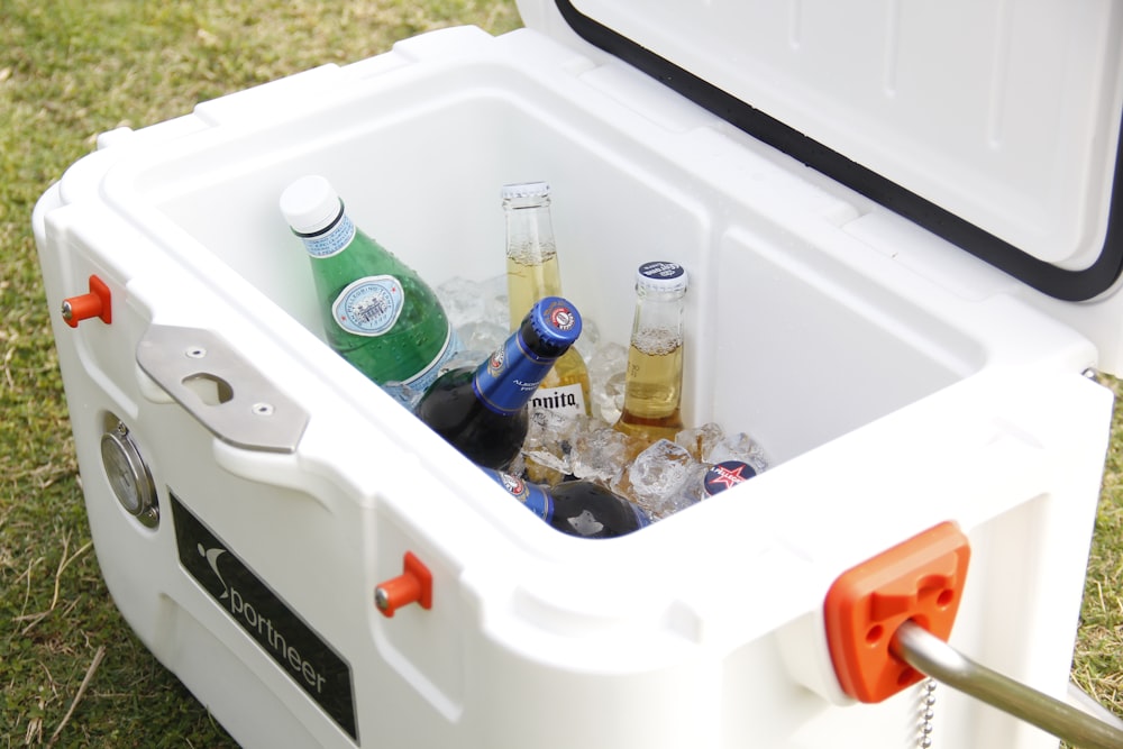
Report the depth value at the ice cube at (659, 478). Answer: Looks like 109.1 cm.
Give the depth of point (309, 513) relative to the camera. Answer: Close to 96.0 cm.
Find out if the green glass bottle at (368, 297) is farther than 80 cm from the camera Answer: yes
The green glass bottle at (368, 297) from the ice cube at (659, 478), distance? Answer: I'd say 17.7 cm.
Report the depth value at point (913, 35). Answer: 100.4 cm or so.
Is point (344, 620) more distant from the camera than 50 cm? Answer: yes
